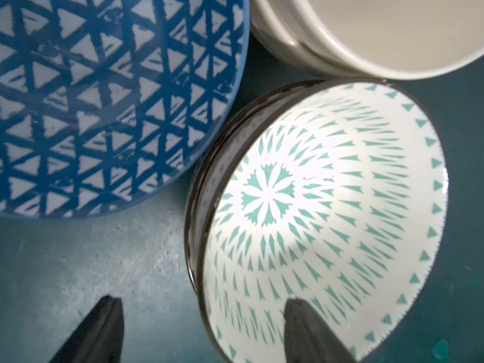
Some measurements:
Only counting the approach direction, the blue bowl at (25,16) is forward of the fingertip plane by 0.068 m.
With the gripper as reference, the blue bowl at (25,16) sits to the left.
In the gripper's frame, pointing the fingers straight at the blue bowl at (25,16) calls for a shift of 0.072 m left and 0.075 m up.
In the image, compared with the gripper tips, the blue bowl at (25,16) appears higher.
